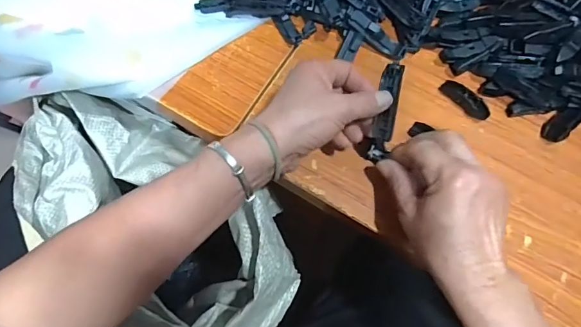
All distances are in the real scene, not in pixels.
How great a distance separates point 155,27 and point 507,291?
15.97 inches

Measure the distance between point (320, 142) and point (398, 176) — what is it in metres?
0.081

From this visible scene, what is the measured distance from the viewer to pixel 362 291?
1.725 ft

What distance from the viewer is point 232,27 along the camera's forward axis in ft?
1.518

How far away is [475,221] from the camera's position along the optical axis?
32.4 centimetres

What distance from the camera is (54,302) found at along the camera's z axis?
0.264 m

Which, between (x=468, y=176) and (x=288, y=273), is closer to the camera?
(x=468, y=176)

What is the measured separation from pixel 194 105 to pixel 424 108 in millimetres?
237

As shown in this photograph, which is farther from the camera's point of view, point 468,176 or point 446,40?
point 446,40

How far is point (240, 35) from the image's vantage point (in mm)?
460

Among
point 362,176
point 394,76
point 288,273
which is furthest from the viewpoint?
point 288,273

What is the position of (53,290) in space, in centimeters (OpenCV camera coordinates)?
(-15.0, 7.9, 26.4)

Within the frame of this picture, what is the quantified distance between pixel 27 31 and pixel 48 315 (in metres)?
0.316

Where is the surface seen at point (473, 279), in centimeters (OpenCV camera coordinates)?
(12.9, 8.1, 32.2)

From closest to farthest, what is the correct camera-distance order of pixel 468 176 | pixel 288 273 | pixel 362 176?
pixel 468 176
pixel 362 176
pixel 288 273

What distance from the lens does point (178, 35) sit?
1.484ft

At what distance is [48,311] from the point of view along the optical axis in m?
0.262

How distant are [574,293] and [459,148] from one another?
0.536 feet

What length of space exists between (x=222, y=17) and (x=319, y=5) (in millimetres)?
111

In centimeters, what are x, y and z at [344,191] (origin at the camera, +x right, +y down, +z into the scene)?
(4.9, 2.5, 41.1)

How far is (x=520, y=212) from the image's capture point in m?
0.414

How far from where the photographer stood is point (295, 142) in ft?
1.085
